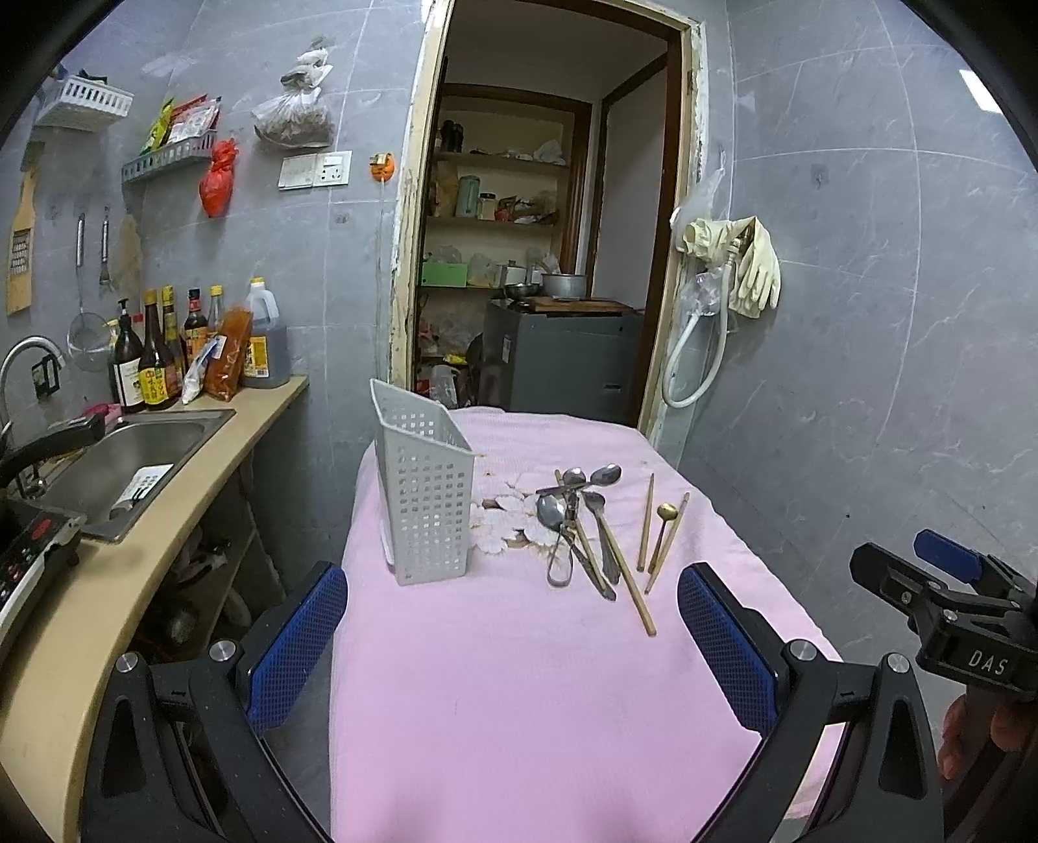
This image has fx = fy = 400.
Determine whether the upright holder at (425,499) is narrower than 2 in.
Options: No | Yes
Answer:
No
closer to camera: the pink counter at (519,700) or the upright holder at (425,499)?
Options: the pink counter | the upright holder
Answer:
the pink counter
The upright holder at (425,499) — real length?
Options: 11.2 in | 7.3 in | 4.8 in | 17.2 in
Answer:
7.3 in
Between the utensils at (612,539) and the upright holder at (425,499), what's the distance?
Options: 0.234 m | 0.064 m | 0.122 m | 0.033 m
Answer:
0.234 m
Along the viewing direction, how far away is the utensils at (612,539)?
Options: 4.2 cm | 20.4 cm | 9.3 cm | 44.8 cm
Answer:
44.8 cm
